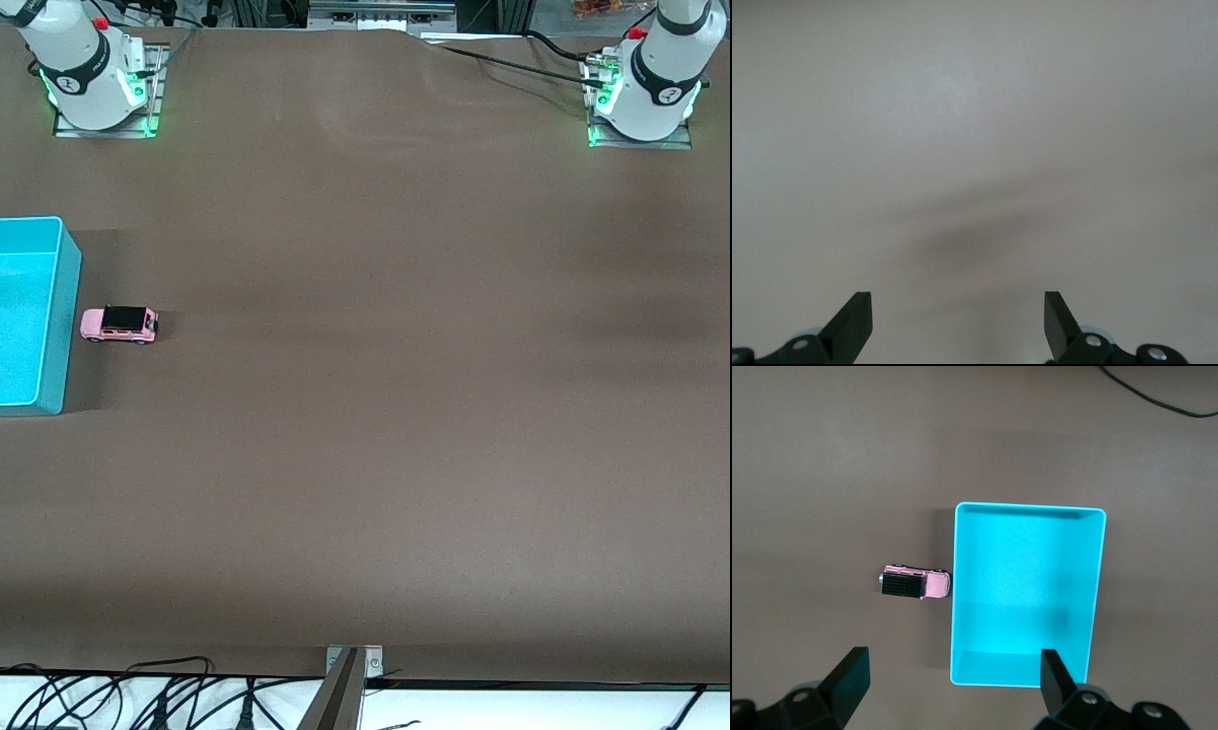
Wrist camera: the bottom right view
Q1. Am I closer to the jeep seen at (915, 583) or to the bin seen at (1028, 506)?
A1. The bin.

